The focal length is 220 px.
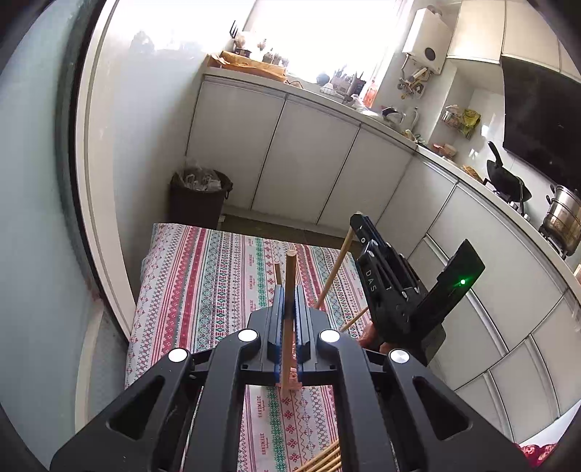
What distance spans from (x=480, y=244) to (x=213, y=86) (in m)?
1.33

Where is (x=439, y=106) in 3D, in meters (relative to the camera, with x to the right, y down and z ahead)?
(1.108, -0.978, 1.173)

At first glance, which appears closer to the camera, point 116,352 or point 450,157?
point 116,352

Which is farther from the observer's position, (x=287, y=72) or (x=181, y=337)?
(x=287, y=72)

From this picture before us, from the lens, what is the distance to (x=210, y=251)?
54.2cm

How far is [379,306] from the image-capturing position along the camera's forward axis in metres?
0.17

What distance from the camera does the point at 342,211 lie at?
1318 mm

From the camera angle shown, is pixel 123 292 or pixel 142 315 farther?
pixel 142 315

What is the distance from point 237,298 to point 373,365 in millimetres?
432

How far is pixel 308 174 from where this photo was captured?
1.14m

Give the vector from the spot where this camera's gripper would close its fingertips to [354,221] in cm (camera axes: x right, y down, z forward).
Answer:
(7.5, -5.4, 12.3)

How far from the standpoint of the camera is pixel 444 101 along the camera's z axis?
1117mm

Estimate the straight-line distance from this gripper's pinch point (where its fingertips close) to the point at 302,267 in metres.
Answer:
0.49

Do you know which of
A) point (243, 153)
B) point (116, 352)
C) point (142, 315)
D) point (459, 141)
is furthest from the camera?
point (459, 141)

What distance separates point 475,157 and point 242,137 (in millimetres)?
1578

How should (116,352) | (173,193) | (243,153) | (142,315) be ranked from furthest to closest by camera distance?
(243,153), (173,193), (142,315), (116,352)

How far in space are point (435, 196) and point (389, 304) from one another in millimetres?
1064

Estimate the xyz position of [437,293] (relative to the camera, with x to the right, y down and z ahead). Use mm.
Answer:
(113, 43, 142)

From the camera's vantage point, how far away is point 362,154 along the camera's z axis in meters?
1.10

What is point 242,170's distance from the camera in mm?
1071

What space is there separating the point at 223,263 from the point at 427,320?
0.47 metres

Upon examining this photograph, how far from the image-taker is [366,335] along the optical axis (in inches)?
8.50

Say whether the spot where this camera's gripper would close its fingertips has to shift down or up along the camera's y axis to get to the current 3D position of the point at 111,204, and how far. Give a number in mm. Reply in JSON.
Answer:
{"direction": "up", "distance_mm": 77}

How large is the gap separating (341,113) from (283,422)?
1.17 meters

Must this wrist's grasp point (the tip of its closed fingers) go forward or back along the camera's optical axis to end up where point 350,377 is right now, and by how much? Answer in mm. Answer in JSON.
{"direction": "back", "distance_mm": 73}

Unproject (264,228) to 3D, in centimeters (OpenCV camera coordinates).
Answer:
(-14.6, -5.7, 126.7)

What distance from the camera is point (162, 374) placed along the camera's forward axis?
0.05m
